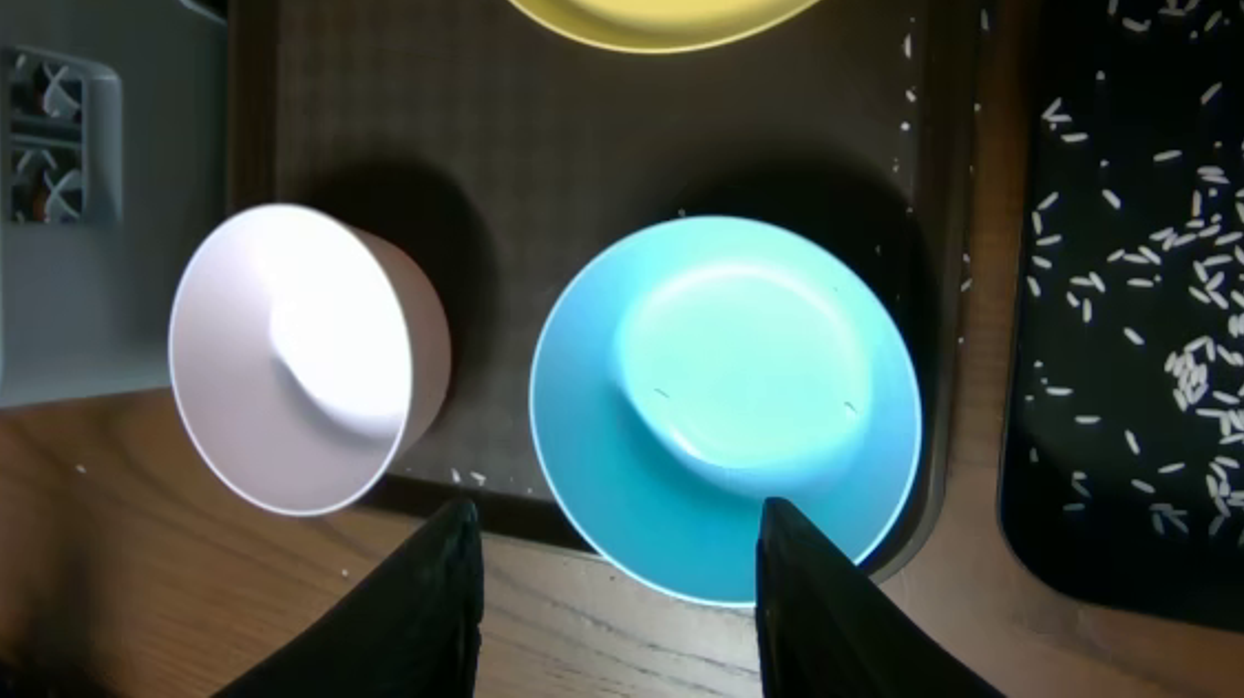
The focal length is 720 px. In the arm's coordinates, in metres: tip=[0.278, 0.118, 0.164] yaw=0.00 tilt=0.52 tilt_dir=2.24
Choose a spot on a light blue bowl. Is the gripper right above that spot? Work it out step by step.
Light blue bowl: pixel (721, 392)
Going straight down, the gripper lands at: (771, 382)
Offset right in the image: about -0.018 m
Offset up in the image: about -0.004 m
Image right, in the arm's axes = (cos(yaw), sin(yaw)) = (cos(0.00), sin(0.00)) = (1.000, 0.000)
Image up, in the arm's axes = (-sin(yaw), cos(yaw)) = (0.000, 1.000)
Move = offset right * image right + offset up * image up = -0.018 * (1.000, 0.000) + (-0.004) * (0.000, 1.000) = (-0.018, -0.004) m
New position = tip + move = (0.278, 0.118) + (-0.018, -0.004) = (0.260, 0.114) m
Length of the move = sqrt((-0.018)^2 + (-0.004)^2) = 0.018 m
Lined up (within 0.02 m)? 0.018 < 0.02, so yes
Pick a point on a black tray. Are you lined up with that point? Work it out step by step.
Black tray: pixel (500, 144)
Going straight down, the gripper lands at: (771, 382)
Offset right in the image: about -0.108 m
Offset up in the image: about 0.090 m
Image right, in the arm's axes = (cos(yaw), sin(yaw)) = (cos(0.00), sin(0.00)) = (1.000, 0.000)
Image up, in the arm's axes = (-sin(yaw), cos(yaw)) = (0.000, 1.000)
Move = offset right * image right + offset up * image up = -0.108 * (1.000, 0.000) + 0.090 * (0.000, 1.000) = (-0.108, 0.090) m
New position = tip + move = (0.278, 0.118) + (-0.108, 0.090) = (0.170, 0.208) m
Length of the move = sqrt((-0.108)^2 + 0.090^2) = 0.141 m
Lined up (within 0.02 m)? 0.141 >= 0.02, so no
